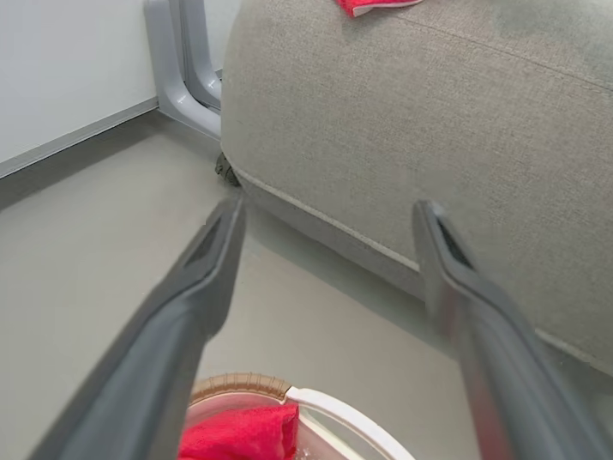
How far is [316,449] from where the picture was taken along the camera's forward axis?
0.301 metres

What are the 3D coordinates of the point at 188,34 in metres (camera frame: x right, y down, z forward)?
(-0.188, -0.312, 0.642)

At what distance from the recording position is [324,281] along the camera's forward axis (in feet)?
1.777

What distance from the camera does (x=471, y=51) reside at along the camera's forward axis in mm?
306

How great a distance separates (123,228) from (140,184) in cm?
9.0

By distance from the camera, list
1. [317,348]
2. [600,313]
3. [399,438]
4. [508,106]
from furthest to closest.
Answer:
1. [317,348]
2. [399,438]
3. [600,313]
4. [508,106]

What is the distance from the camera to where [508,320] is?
2.90 inches

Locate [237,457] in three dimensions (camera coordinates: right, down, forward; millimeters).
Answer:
(-41, 136, 262)

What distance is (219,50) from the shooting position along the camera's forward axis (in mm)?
729

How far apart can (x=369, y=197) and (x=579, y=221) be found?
0.567 ft

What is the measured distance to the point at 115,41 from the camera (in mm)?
555

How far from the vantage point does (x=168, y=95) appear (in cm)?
64.8

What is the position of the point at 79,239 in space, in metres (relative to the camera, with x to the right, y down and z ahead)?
(-0.291, 0.012, 0.541)

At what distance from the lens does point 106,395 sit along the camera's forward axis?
62 mm

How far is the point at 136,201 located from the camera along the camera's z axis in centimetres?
60.0

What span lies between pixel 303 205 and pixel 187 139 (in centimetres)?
34.8

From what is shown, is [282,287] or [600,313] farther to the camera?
[282,287]

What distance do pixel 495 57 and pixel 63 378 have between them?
0.487m

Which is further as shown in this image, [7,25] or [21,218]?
[21,218]

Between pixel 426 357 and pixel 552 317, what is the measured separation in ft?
0.517

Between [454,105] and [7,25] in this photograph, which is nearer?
[454,105]

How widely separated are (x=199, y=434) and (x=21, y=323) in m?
0.312

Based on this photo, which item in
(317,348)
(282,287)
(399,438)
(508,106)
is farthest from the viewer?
(282,287)
